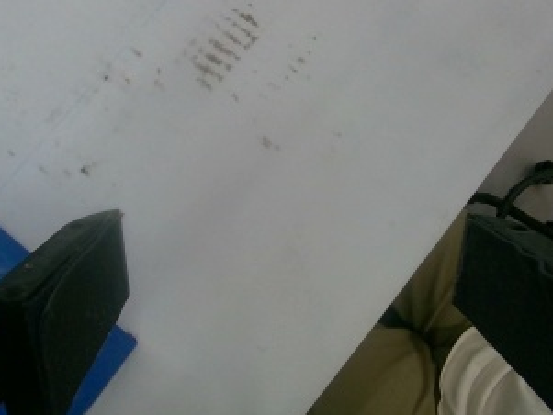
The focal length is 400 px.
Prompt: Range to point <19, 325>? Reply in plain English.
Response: The scene depth at point <19, 325> is 2.3 in.

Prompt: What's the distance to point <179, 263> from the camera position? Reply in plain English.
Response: The distance from the camera to point <179, 263> comes out to 12.2 in.

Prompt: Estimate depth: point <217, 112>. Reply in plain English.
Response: Relative to the camera, point <217, 112> sits at a depth of 12.6 in.

